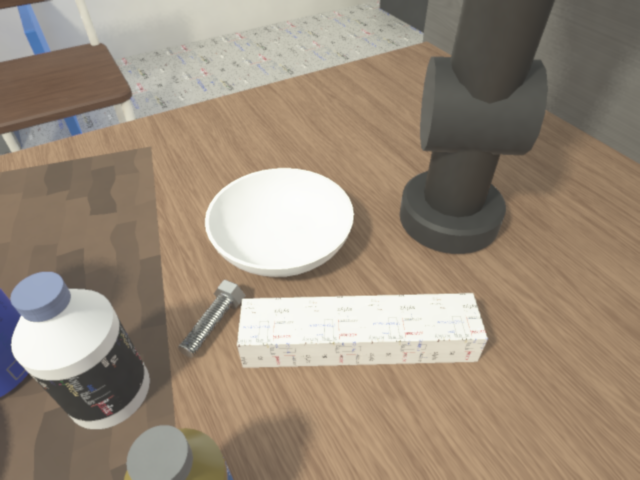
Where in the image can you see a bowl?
(279, 221)

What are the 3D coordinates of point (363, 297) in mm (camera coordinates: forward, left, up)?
(402, -38, -50)

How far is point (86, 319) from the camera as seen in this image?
305 millimetres

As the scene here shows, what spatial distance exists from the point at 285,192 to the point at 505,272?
0.249 metres

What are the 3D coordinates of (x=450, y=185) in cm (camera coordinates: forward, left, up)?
(45.0, -12.6, 5.3)

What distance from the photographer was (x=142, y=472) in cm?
22.9

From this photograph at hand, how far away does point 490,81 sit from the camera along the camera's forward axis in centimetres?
36.5

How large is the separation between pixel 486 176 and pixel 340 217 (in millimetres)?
150

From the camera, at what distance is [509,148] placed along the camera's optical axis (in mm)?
404

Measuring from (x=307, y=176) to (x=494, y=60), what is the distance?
229 mm

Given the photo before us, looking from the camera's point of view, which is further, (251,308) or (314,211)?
(314,211)

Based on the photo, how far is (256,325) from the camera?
383mm

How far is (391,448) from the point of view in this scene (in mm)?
349

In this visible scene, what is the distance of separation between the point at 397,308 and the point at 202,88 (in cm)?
216.9

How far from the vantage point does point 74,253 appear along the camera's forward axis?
1.614 ft

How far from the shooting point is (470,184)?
44.4cm

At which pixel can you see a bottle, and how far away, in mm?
(78, 351), 300 mm

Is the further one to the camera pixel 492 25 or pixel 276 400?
pixel 276 400

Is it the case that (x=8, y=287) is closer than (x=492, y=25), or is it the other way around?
(x=492, y=25)
